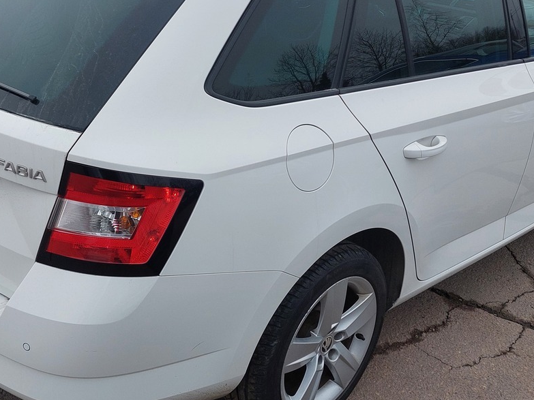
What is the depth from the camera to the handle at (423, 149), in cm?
197.7
